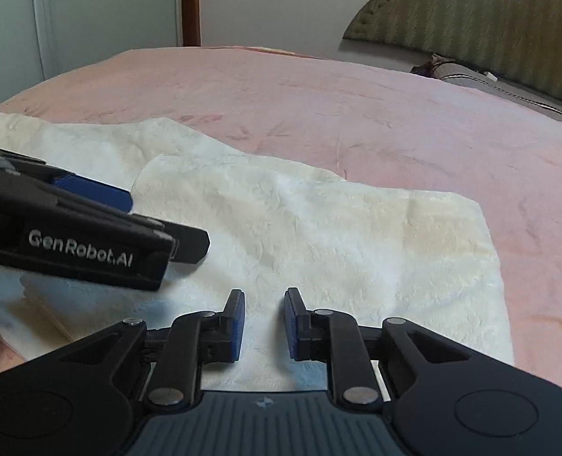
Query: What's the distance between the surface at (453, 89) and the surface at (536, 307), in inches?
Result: About 19.1 in.
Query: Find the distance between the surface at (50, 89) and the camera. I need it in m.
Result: About 0.471 m.
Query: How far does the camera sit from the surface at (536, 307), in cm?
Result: About 17.6 cm.
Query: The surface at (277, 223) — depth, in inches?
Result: About 6.5 in.
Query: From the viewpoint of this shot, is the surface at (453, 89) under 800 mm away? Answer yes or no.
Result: Yes.
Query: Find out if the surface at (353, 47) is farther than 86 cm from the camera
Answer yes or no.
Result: Yes.
